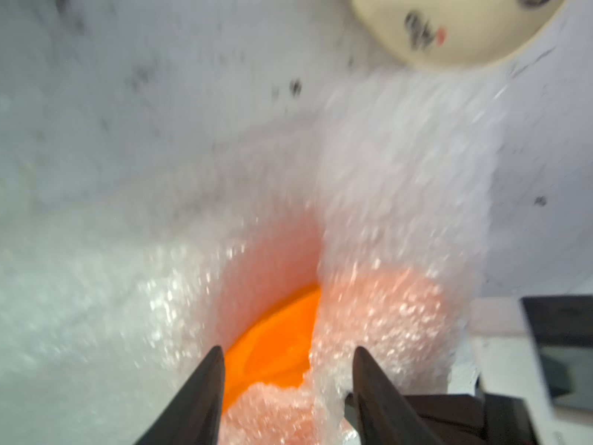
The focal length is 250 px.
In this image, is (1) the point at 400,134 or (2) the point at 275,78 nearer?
(2) the point at 275,78

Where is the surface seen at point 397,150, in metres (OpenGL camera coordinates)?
(0.057, 0.038, -0.141)

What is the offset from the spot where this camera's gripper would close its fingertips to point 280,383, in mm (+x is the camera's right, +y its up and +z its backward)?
(-9, -50, -69)

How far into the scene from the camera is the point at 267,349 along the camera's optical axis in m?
0.155

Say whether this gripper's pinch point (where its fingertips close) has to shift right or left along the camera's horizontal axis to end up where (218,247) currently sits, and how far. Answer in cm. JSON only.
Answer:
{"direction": "left", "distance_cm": 4.1}

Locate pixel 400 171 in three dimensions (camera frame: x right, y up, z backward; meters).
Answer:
(0.060, 0.028, -0.146)

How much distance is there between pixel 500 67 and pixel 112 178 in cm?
21.3

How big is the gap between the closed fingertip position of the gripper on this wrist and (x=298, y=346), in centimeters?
6.9

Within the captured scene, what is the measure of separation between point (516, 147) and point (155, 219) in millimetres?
221

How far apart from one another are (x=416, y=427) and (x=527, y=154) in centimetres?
18.7

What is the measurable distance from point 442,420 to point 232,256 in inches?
6.29

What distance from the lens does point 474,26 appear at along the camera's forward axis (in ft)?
0.414

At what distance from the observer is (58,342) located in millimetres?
125

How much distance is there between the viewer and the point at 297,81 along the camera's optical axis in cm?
11.8

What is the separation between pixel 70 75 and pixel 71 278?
0.278ft

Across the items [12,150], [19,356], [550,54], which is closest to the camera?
[12,150]

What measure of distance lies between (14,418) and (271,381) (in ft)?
0.452

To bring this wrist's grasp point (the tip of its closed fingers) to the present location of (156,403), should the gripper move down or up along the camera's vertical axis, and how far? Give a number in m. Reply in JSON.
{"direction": "down", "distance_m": 0.054}

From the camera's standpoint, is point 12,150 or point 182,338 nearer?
point 12,150

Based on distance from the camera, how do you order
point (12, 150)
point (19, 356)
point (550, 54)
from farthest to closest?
point (550, 54) → point (19, 356) → point (12, 150)

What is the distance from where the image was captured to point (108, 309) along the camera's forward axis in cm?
12.7

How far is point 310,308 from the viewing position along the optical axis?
0.155 metres

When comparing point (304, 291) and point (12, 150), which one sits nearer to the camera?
point (12, 150)

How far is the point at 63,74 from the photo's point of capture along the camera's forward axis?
0.095m

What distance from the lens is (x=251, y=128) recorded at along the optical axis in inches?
4.69

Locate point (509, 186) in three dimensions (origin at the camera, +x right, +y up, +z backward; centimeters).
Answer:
(14.5, 2.3, -17.1)

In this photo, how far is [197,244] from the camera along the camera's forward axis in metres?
0.129
